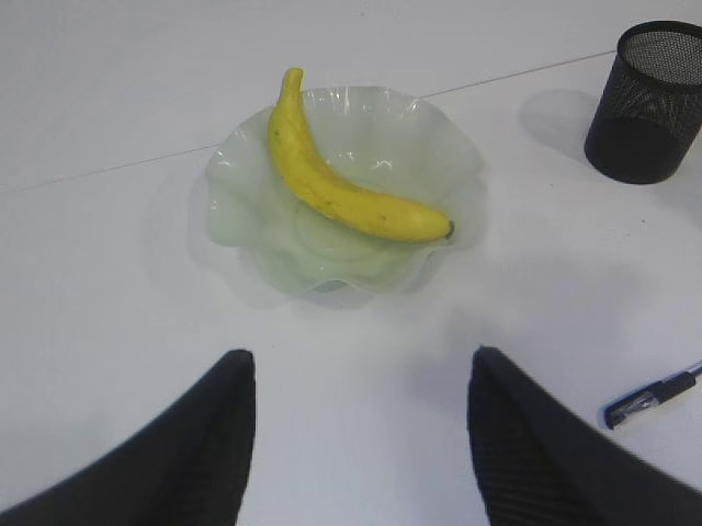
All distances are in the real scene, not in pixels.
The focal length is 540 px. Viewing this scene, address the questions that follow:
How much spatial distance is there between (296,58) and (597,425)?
1.539ft

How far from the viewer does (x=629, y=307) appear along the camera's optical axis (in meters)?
0.394

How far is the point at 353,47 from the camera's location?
0.611 metres

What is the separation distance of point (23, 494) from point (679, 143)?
53.2cm

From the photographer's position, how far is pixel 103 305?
43.0 cm

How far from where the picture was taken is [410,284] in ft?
1.376

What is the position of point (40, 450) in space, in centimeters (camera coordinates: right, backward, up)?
(-20.9, -36.4, -13.8)

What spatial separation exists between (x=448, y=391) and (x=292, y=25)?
1.561ft

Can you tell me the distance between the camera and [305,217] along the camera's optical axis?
45.9 cm

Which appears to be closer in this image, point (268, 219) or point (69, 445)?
point (69, 445)

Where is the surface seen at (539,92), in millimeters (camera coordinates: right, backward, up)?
(187, -541, 152)

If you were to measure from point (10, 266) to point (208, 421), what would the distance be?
45.6 centimetres

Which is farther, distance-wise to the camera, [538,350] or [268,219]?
[268,219]

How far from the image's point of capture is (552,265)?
0.420 metres

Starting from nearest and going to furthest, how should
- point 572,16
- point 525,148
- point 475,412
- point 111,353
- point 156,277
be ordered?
1. point 475,412
2. point 111,353
3. point 156,277
4. point 525,148
5. point 572,16

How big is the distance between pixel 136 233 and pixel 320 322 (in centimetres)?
18.9

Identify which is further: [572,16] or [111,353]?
[572,16]

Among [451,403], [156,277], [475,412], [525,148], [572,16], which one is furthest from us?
[572,16]

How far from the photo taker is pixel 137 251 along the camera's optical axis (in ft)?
1.507

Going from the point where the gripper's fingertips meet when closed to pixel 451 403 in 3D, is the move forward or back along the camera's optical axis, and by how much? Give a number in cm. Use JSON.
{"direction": "forward", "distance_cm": 24.1}

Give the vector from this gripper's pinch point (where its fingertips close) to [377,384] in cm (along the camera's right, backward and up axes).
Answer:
(1.6, -25.3, -6.5)

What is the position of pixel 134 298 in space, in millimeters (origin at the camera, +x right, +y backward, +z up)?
(-173, -431, -43)

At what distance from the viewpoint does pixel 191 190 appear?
1.631ft

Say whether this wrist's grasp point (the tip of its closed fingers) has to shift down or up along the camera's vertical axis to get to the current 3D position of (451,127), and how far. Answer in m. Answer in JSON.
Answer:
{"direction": "up", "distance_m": 0.128}

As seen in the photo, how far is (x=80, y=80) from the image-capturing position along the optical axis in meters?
0.610

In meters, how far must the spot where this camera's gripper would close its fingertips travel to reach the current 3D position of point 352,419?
0.255

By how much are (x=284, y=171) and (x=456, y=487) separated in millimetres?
267
